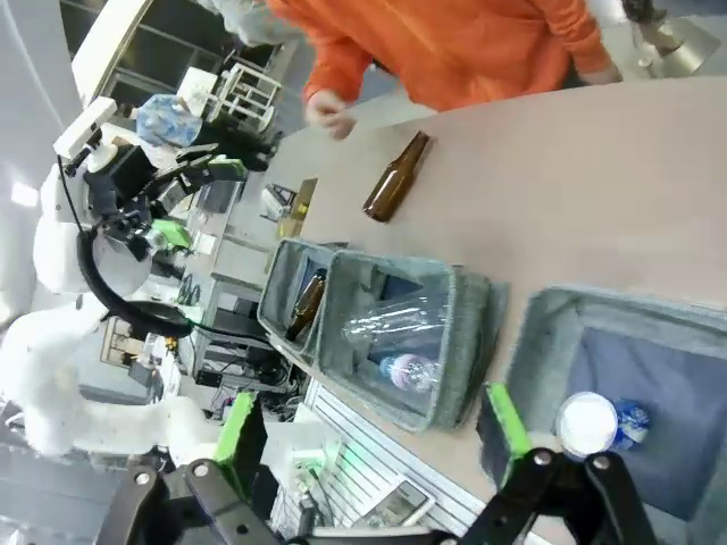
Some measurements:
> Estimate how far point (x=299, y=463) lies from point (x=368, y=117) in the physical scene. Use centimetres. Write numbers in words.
Two hundred thirty-eight centimetres.
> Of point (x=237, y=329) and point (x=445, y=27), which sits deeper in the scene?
Point (x=237, y=329).
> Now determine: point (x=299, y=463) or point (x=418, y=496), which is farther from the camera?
Point (x=299, y=463).
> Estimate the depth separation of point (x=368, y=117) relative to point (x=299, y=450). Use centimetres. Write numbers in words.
One hundred seventy-four centimetres.
